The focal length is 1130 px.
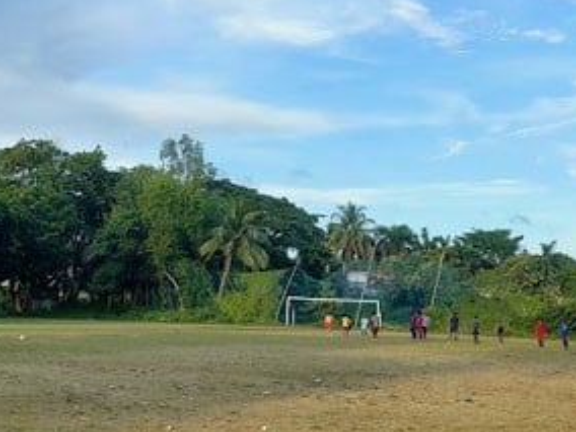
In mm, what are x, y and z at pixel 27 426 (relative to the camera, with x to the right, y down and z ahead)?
(-3223, 2612, 13869)

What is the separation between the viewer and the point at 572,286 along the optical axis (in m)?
71.7

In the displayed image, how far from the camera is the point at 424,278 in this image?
6877cm

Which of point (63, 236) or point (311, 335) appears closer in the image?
point (311, 335)

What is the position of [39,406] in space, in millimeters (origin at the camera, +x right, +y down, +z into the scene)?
(-3629, 2788, 16387)

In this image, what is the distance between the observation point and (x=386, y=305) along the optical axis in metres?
69.0

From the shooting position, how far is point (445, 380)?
2612cm

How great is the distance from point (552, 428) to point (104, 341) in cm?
2478

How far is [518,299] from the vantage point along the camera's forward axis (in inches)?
2626

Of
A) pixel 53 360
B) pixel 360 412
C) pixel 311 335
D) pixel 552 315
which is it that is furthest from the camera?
pixel 552 315

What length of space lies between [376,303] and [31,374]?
4345 centimetres

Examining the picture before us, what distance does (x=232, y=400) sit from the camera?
61.7ft

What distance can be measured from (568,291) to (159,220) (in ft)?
85.1

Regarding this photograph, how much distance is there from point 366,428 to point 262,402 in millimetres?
3752

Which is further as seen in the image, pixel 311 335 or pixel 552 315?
pixel 552 315

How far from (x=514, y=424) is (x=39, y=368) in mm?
11396

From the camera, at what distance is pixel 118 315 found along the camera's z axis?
77289 millimetres

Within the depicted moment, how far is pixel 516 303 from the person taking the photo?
66.4 meters

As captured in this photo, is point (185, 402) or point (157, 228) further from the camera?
point (157, 228)

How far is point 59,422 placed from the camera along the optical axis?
1452 centimetres

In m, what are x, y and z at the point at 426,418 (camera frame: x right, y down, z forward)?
(2.00, 2.96, 17.03)

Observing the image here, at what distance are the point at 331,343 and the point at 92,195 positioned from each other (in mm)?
37941

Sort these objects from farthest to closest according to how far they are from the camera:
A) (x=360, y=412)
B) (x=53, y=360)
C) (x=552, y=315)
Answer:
(x=552, y=315) > (x=53, y=360) > (x=360, y=412)
